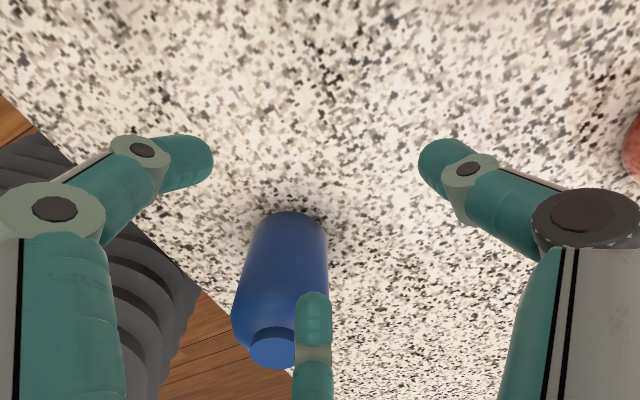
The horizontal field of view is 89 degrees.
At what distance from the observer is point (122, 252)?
17.50 inches

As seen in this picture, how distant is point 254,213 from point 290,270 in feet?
0.276

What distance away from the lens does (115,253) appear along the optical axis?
0.441 m

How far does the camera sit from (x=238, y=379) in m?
2.095

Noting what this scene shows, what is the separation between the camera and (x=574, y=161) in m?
0.265

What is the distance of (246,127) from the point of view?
249mm

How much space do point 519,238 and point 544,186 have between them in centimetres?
1.4

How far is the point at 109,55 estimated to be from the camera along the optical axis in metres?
0.222

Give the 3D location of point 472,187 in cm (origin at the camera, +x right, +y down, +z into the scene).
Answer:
(4.2, -0.3, 9.1)

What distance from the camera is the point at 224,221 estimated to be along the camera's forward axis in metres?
0.296

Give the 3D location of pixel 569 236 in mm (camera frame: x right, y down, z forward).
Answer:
(48, 7, 64)

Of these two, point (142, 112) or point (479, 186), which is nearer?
point (479, 186)

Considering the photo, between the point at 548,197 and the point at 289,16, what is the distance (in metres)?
0.193

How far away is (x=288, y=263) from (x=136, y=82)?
16.7 centimetres

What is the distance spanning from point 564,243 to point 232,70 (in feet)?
0.720

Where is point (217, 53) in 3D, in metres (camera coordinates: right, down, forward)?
(-0.069, -0.099, 0.222)

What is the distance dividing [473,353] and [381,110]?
33.2 cm

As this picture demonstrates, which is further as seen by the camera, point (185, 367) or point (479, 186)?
point (185, 367)

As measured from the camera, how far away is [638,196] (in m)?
0.283

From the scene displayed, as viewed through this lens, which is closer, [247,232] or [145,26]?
[145,26]

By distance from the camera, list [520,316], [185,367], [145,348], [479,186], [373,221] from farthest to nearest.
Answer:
[185,367], [145,348], [373,221], [479,186], [520,316]

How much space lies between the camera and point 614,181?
27.5 cm

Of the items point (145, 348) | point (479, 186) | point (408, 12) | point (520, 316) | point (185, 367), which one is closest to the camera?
point (520, 316)
